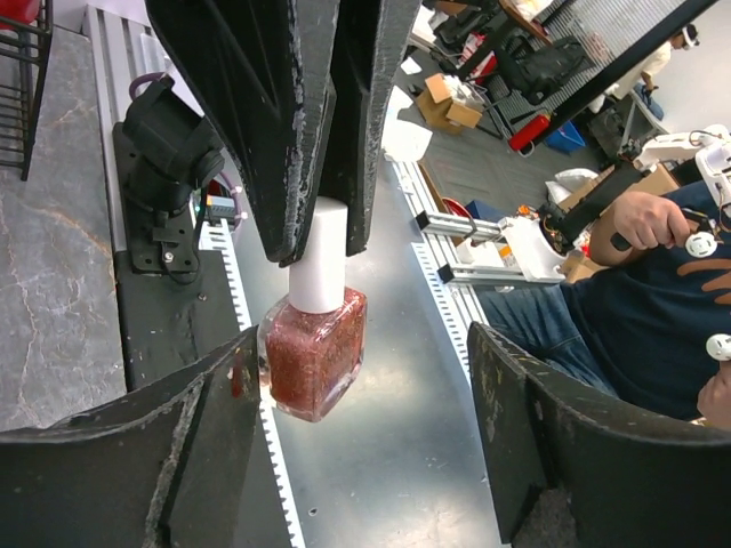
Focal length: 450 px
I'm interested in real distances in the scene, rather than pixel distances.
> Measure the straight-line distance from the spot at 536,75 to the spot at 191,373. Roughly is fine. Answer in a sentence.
The segment joining the spot at 536,75 and the spot at 191,373 has a length of 4.11 m.
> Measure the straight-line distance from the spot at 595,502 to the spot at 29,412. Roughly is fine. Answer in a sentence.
The segment joining the spot at 595,502 and the spot at 29,412 has a length of 0.41 m.
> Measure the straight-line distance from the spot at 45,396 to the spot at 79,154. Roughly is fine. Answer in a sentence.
The segment joining the spot at 45,396 and the spot at 79,154 has a length of 0.26 m.
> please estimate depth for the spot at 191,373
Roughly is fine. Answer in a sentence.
The estimated depth of the spot at 191,373 from the camera is 0.10 m.
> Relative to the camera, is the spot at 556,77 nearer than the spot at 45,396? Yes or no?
No.
